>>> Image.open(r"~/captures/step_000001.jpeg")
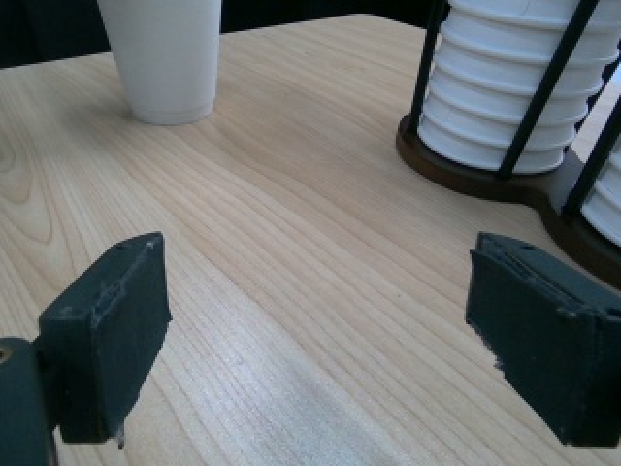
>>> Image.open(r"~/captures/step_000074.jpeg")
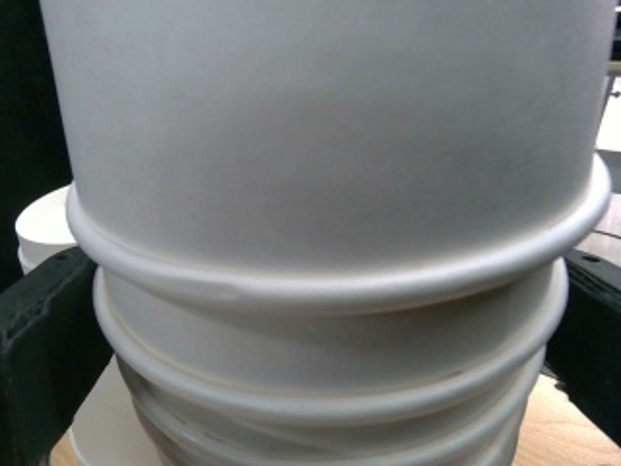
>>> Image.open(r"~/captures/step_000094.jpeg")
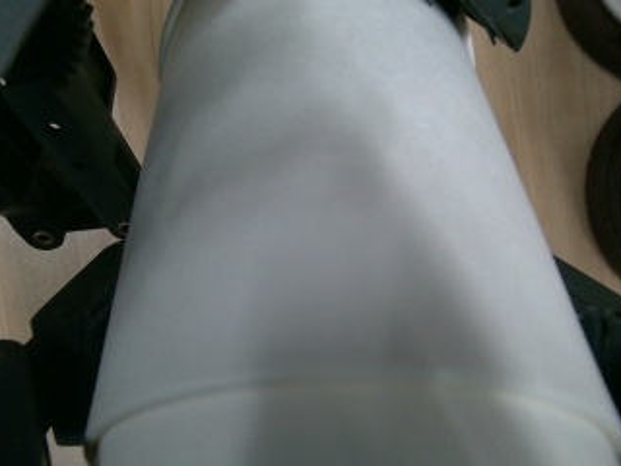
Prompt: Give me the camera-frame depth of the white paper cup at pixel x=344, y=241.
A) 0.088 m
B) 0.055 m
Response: B

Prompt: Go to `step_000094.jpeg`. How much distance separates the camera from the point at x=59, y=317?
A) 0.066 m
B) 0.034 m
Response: A

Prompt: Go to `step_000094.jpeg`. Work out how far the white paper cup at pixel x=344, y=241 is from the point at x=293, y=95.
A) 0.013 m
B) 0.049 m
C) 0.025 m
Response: C

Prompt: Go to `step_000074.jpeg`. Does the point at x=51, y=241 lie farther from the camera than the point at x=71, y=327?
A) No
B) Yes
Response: B

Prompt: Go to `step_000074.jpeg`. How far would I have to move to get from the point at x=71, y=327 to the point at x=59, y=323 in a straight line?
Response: 0.003 m

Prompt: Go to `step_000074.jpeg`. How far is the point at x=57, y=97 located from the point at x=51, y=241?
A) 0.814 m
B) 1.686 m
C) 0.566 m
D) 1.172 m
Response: D

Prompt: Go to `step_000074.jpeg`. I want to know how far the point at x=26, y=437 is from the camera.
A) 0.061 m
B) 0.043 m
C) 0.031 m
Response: A

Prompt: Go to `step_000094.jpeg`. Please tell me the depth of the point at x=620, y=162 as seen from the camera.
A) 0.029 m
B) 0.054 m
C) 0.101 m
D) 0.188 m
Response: D

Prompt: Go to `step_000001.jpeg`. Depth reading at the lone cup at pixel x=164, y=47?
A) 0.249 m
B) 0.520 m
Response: A

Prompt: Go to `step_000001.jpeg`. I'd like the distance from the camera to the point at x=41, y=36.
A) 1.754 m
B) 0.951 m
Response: B

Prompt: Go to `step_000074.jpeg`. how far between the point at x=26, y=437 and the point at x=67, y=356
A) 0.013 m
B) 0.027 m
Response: A

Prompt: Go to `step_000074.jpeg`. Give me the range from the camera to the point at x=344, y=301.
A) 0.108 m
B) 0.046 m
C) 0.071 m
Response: B

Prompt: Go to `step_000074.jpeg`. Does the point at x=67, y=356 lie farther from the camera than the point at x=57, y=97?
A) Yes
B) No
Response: B

